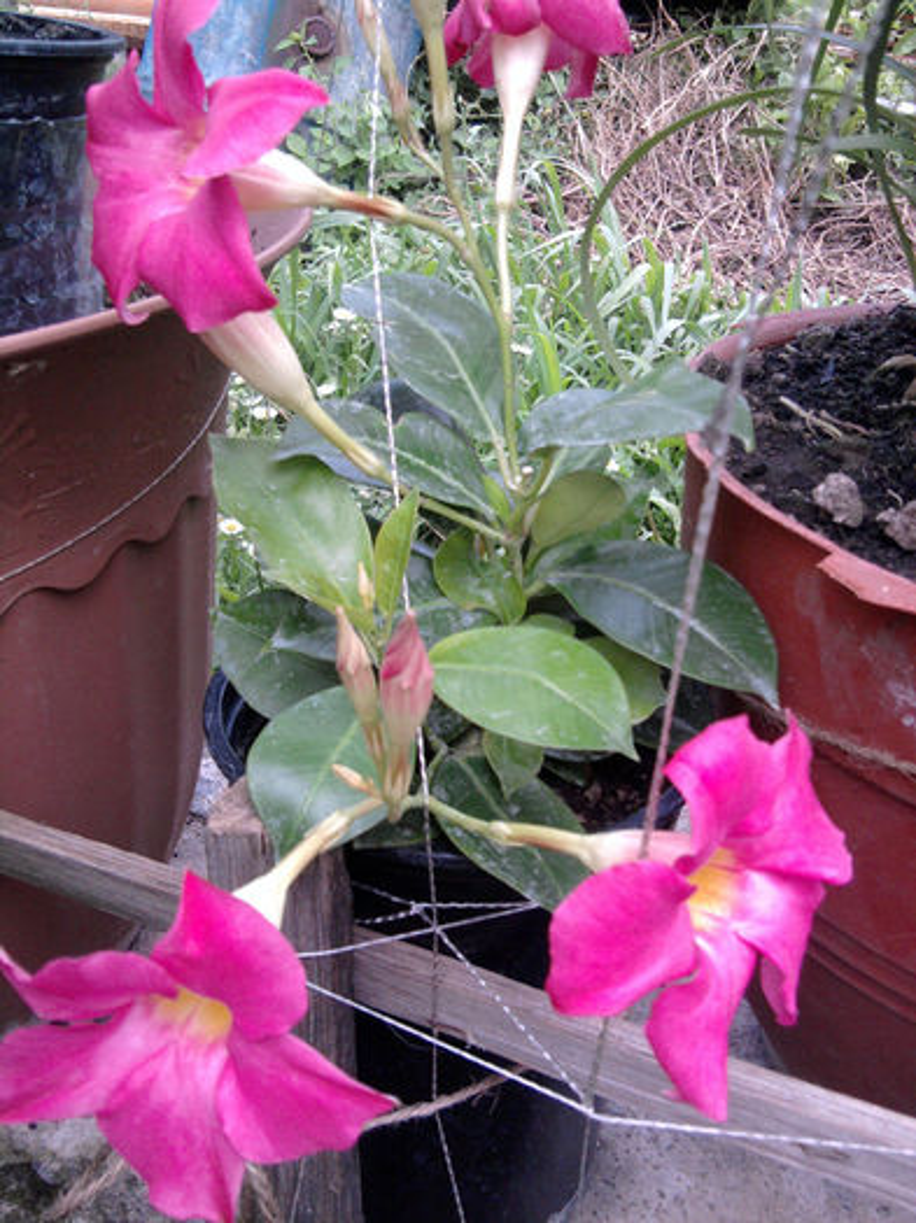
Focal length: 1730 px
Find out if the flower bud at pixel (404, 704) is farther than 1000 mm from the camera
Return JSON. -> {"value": false}
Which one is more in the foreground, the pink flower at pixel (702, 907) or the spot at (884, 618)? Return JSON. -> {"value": "pink flower at pixel (702, 907)"}
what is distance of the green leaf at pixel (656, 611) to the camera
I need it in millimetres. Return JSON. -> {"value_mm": 654}
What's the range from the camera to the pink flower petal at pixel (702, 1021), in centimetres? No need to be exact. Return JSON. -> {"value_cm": 48}
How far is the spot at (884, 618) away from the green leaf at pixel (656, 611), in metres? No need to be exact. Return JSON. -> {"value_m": 0.08}
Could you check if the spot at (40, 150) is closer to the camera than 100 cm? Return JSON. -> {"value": true}
